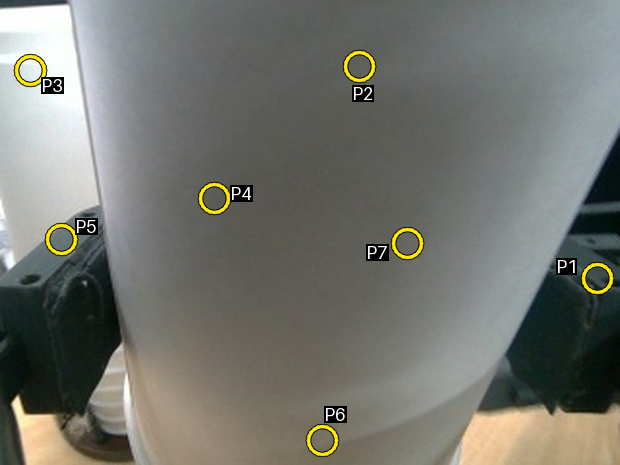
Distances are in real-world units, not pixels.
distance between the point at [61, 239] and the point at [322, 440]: 5.9 cm
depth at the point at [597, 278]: 7.3 cm
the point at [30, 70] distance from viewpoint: 15.3 cm
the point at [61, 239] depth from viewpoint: 7.6 cm
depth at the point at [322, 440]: 6.6 cm
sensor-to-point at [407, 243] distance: 4.9 cm
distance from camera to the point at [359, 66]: 3.9 cm
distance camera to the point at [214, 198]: 4.6 cm
